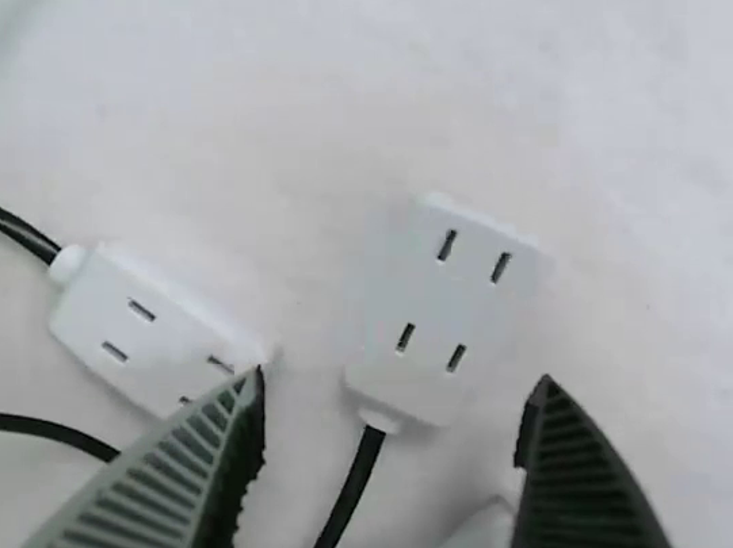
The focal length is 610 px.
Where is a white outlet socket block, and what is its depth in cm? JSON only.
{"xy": [449, 284], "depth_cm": 13.2}
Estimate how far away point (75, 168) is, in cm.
15.2
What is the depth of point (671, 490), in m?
0.155
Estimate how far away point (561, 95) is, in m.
0.140
